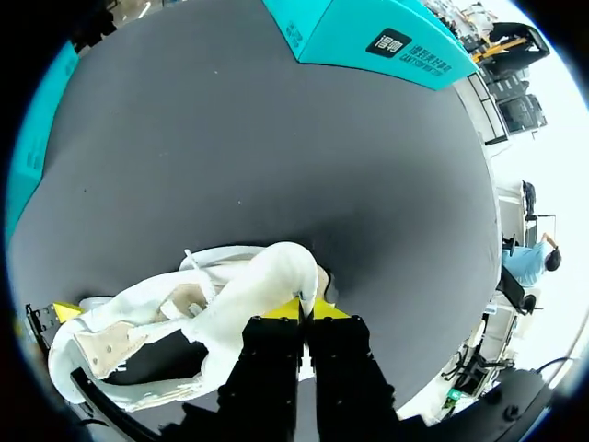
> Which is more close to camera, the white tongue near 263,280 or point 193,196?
the white tongue near 263,280
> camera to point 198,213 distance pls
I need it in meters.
0.15 m
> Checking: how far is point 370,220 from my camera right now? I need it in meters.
0.21 m
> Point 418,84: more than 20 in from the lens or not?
no
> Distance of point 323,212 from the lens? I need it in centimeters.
19 cm
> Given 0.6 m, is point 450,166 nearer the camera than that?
yes
